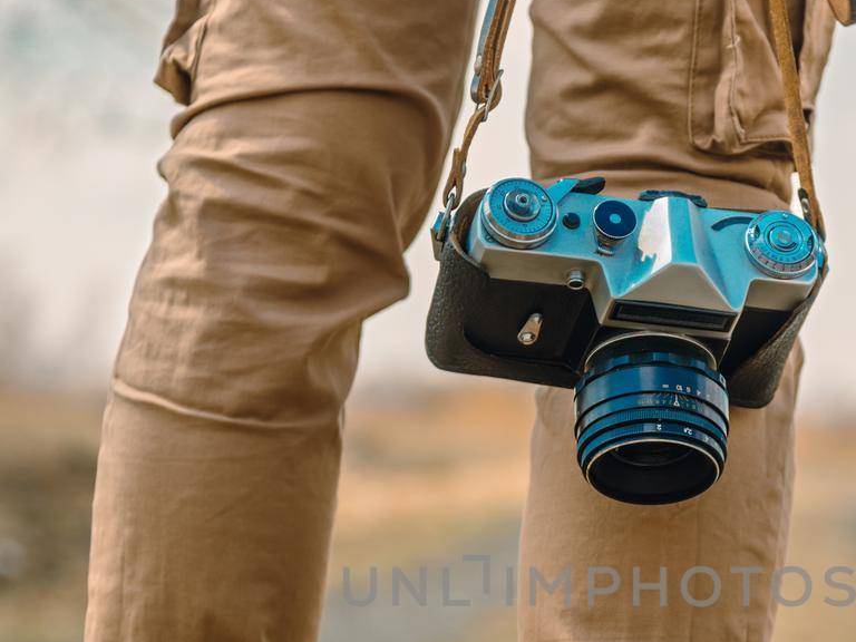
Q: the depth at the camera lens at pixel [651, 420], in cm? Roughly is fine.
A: I'd estimate 90 cm.
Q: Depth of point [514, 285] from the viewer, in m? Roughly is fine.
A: Estimated at 0.93 m.
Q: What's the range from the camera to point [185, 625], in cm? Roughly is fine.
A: The camera is 100 cm from point [185, 625].
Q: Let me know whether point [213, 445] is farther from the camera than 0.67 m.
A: Yep.
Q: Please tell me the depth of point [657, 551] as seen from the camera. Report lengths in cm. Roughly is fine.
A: Somewhere near 96 cm.
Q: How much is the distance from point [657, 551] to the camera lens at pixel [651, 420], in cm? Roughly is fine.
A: They're about 8 cm apart.
